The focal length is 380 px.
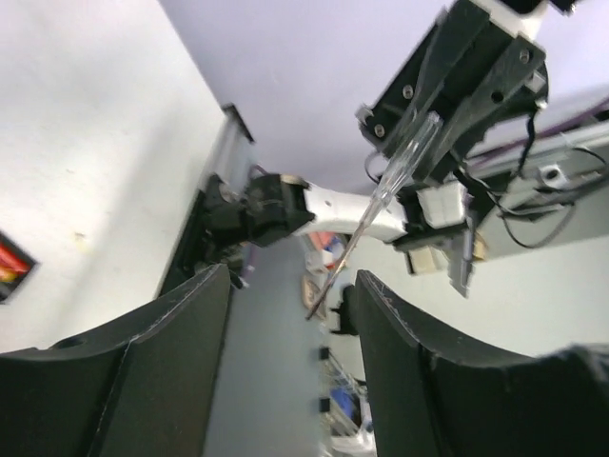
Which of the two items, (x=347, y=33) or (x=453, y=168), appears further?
(x=347, y=33)

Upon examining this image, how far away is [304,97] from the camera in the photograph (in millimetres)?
713

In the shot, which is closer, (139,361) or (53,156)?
(139,361)

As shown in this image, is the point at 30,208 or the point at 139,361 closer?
the point at 139,361

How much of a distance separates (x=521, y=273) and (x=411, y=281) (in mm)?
751

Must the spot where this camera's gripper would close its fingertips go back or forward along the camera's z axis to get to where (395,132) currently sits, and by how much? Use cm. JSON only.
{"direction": "forward", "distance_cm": 4.1}

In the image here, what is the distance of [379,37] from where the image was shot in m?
0.625

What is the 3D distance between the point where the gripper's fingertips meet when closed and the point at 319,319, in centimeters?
81.6

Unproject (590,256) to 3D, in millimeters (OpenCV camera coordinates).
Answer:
(1965, 162, 2523)

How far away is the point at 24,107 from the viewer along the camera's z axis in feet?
1.025

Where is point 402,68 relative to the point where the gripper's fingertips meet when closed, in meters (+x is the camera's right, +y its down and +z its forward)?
(0.071, -0.126, 0.097)

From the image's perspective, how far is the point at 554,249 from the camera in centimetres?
264.4

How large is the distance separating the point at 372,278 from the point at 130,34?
0.506 m

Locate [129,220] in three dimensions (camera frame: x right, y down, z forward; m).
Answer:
(-0.185, -0.013, 0.399)

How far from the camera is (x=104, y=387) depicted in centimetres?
6.0

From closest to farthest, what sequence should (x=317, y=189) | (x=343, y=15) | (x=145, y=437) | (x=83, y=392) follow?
(x=83, y=392) < (x=145, y=437) < (x=317, y=189) < (x=343, y=15)

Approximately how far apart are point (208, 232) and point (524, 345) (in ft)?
7.889

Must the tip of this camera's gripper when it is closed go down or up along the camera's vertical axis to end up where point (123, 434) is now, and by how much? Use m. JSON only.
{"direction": "down", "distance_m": 0.021}

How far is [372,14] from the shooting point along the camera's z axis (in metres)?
0.600

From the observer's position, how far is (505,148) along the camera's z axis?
0.728 metres

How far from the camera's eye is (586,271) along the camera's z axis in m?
2.460

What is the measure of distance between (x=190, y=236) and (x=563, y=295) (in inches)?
105.69

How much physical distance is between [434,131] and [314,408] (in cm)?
70.3

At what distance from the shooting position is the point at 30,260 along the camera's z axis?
0.275 metres

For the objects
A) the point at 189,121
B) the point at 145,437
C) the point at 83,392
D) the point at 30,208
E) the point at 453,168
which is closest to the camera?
the point at 83,392

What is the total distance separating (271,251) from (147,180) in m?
0.351

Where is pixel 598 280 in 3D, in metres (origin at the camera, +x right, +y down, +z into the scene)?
(1.917, 0.308, 2.397)
